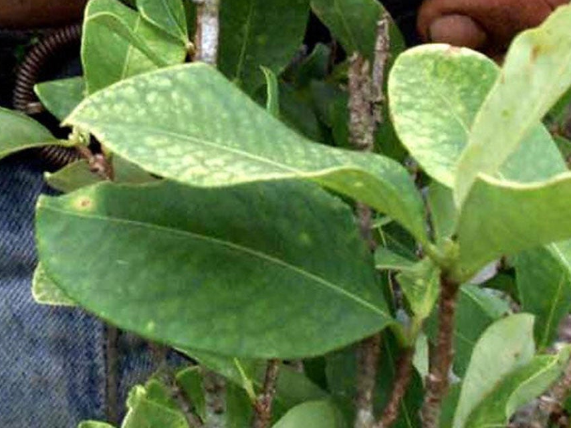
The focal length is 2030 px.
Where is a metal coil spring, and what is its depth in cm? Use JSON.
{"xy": [35, 73], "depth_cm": 64.3}
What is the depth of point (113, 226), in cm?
46.1
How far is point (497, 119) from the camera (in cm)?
41.2
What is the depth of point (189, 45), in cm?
50.8
